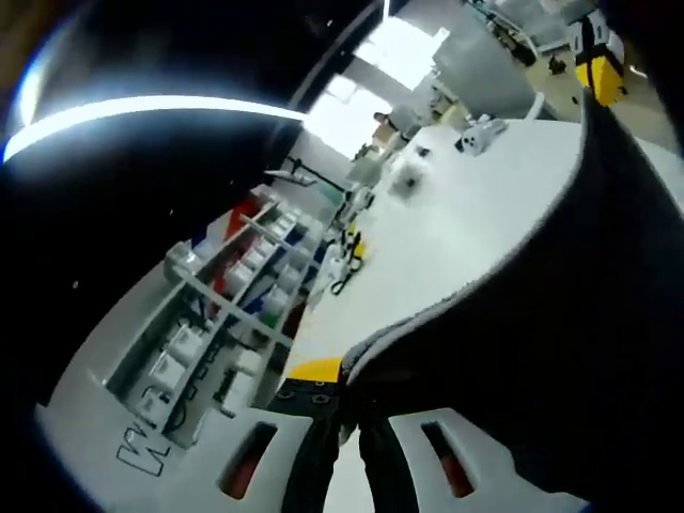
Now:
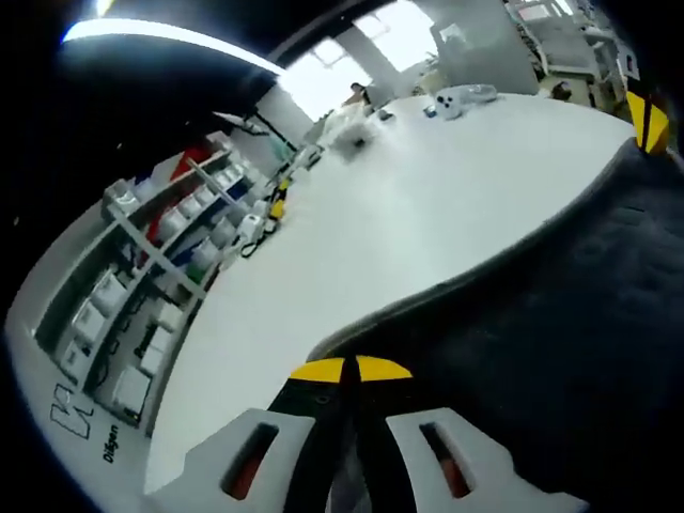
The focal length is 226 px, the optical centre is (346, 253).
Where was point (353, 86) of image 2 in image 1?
[375, 115]
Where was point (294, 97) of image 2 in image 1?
[323, 139]
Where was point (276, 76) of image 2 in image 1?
[300, 122]
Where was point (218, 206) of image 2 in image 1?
[278, 255]
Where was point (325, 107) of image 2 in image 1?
[357, 143]
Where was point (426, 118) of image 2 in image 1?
[458, 153]
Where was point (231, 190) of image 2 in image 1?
[288, 238]
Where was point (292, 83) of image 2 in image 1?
[317, 126]
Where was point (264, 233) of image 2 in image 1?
[350, 271]
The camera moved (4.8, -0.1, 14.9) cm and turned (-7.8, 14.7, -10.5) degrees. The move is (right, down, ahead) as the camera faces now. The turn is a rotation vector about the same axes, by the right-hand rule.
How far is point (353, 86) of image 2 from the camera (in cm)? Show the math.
Same point in image 1: (375, 115)
Lens distortion: too large to triangulate
Depth by eye ≈ 302.2 cm
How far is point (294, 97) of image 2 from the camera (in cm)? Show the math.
Same point in image 1: (323, 139)
Lens distortion: too large to triangulate
Depth by eye ≈ 412.8 cm
